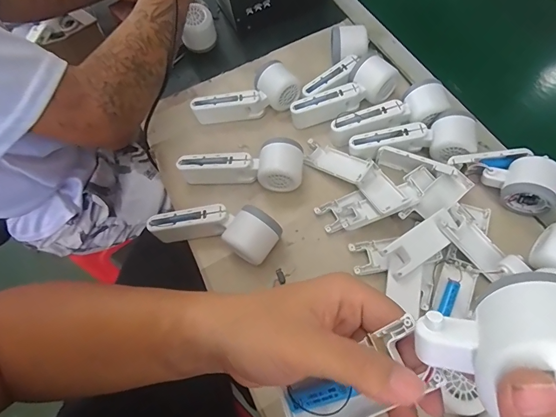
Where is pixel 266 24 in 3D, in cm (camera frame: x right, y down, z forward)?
(-2.0, -33.5, 65.2)

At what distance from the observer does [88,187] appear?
0.664 meters

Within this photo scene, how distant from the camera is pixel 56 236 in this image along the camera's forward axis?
0.687m

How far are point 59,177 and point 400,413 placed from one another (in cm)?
63.5

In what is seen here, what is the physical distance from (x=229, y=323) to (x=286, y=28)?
24.28 inches

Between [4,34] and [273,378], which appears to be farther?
[4,34]

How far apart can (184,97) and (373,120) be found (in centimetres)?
31.1

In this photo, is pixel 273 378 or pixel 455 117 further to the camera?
pixel 455 117

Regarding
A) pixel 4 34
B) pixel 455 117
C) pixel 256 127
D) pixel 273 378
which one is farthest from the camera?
pixel 256 127

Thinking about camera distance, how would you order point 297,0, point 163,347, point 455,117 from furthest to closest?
1. point 297,0
2. point 455,117
3. point 163,347

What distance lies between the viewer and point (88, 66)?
45.3 cm

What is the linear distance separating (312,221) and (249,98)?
207 mm

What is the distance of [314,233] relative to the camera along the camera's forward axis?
45.7 centimetres

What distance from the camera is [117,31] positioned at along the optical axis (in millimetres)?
465

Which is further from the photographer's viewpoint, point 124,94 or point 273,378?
point 124,94

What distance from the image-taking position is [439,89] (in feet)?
1.594

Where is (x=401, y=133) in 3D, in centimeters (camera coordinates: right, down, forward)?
(16.7, -10.1, 47.1)

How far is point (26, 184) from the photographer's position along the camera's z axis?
570 mm

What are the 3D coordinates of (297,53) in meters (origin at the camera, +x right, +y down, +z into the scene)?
(0.036, -0.275, 0.631)

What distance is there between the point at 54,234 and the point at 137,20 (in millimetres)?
422

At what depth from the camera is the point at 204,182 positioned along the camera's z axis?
50.8cm

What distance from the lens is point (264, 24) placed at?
0.649m

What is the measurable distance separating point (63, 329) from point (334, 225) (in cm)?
29.9
